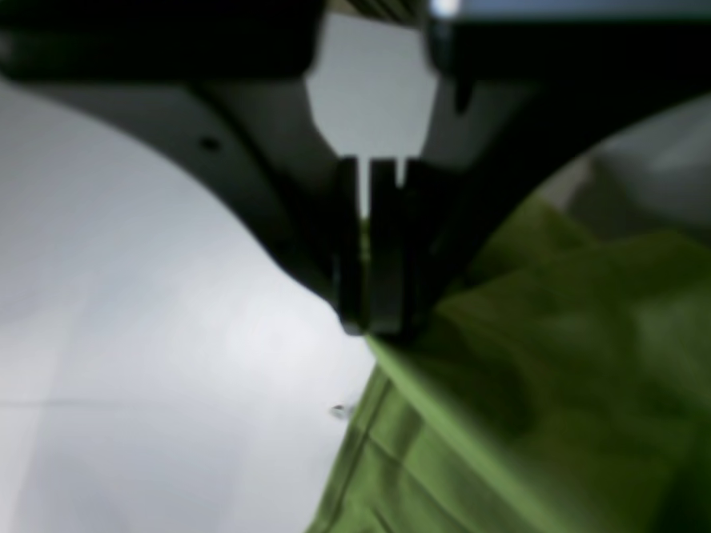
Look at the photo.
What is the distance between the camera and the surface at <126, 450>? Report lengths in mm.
304
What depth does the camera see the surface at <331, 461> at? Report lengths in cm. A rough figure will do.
21
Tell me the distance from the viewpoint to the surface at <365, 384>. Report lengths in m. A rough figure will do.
0.20
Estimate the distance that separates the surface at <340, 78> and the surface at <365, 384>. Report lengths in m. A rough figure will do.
0.15
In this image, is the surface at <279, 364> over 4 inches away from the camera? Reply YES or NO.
YES
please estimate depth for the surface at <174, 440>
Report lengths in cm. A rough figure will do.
28
